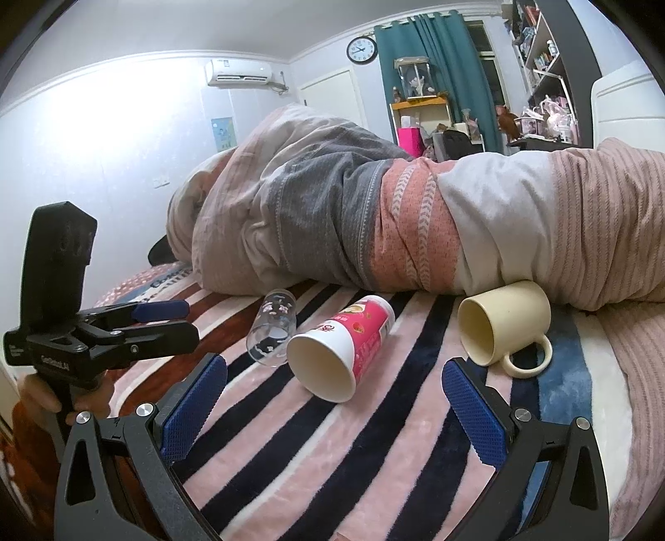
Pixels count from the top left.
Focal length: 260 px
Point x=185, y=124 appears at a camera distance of 73.4 inches.
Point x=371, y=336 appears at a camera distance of 10.2 inches.
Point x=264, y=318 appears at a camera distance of 12.6 inches.
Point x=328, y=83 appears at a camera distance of 105.5 inches.
